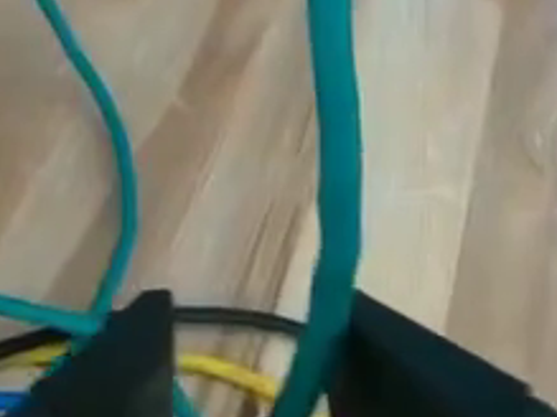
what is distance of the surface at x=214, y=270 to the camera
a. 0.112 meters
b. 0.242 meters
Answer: b. 0.242 meters
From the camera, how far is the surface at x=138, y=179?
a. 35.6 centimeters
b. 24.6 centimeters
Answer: b. 24.6 centimeters
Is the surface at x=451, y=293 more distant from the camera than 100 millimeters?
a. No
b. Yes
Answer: b. Yes
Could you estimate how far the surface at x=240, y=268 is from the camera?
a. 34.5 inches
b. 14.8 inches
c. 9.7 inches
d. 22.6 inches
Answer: c. 9.7 inches
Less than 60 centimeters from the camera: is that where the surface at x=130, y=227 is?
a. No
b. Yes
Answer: b. Yes
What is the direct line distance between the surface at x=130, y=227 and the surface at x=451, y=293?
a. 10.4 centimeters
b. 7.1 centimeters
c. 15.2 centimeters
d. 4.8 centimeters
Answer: a. 10.4 centimeters
